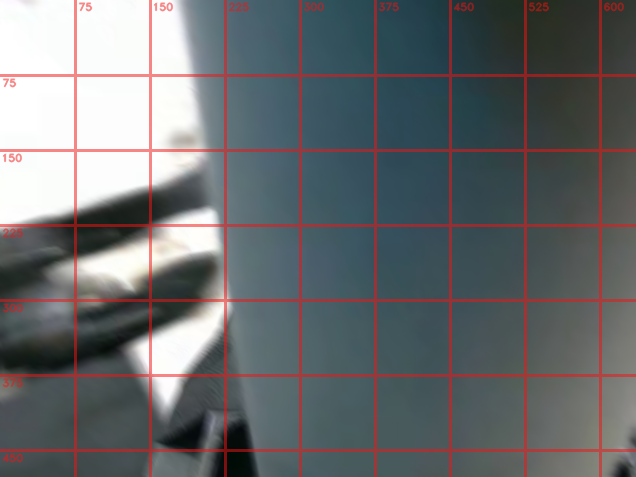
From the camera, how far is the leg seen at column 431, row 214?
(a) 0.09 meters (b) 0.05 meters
(b) 0.05 meters
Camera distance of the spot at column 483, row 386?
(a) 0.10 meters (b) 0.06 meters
(b) 0.06 meters
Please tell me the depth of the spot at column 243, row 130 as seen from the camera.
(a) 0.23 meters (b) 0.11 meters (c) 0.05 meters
(c) 0.05 meters
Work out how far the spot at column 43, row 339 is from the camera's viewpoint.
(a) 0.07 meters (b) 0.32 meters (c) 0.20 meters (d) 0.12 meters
(c) 0.20 meters
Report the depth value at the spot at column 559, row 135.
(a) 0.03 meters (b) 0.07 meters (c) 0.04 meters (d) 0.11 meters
(c) 0.04 meters
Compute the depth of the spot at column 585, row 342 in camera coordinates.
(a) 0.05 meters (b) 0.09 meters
(a) 0.05 meters
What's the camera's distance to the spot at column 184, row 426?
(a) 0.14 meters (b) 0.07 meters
(b) 0.07 meters
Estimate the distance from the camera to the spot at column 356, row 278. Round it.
0.05 meters
